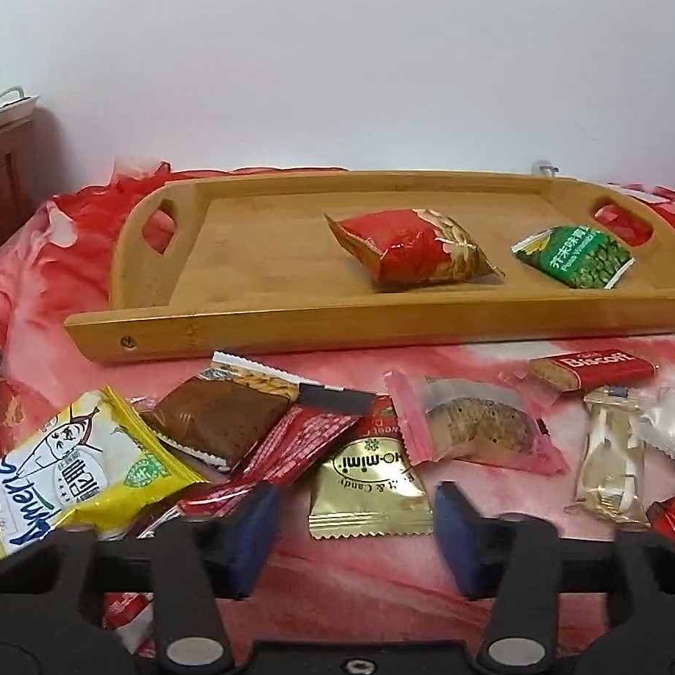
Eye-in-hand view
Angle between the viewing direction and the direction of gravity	57 deg
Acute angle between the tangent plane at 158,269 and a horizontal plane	50 deg
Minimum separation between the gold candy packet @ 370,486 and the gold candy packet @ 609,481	5.4 cm
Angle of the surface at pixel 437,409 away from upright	72 deg
